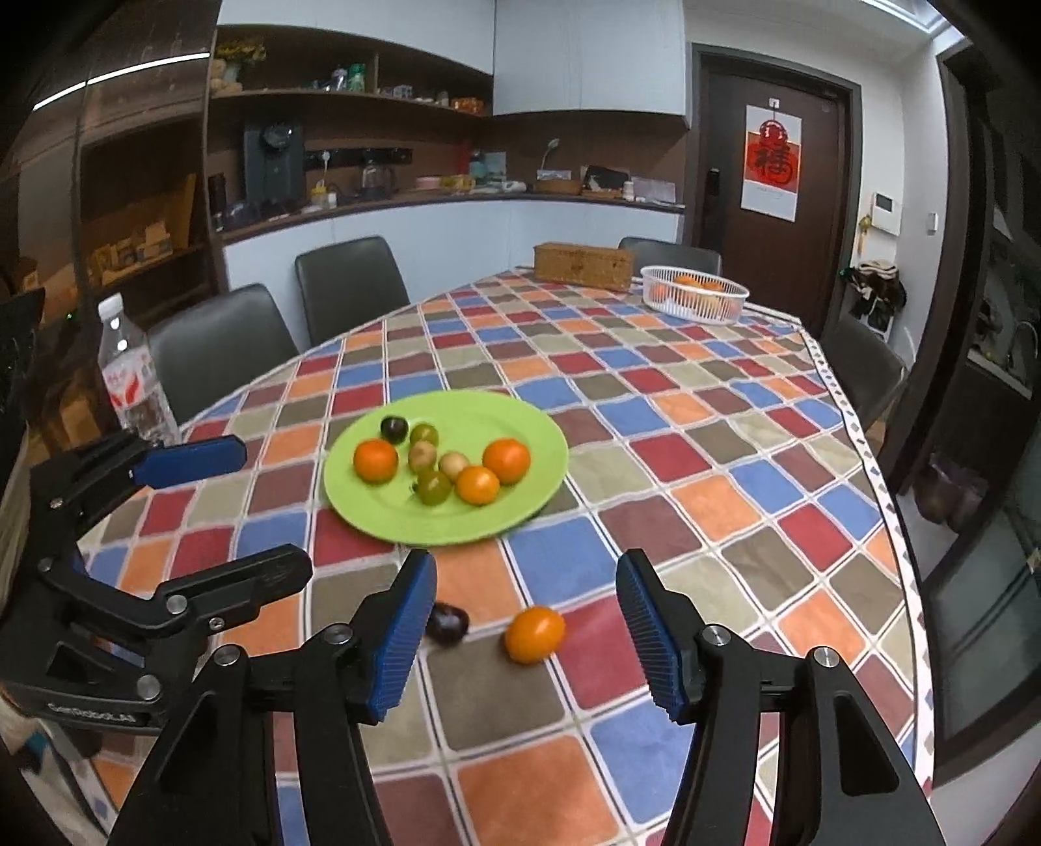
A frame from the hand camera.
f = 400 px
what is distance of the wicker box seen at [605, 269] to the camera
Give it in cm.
Approximately 91.8cm.
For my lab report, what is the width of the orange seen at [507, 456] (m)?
Approximately 0.038m.
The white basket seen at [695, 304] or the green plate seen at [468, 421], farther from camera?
The white basket.
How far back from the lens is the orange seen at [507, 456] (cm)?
Approximately 32.0cm.
